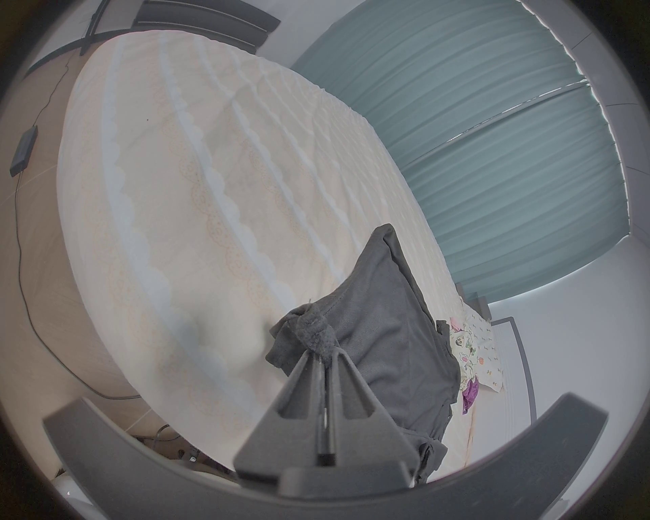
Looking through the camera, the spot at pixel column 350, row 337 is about 169mm away.
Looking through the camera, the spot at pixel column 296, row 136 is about 244mm away.
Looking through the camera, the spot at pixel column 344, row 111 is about 604mm away.
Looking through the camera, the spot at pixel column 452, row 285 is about 1082mm away.
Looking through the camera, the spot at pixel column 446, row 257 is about 1514mm away.
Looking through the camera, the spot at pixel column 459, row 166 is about 1112mm away.
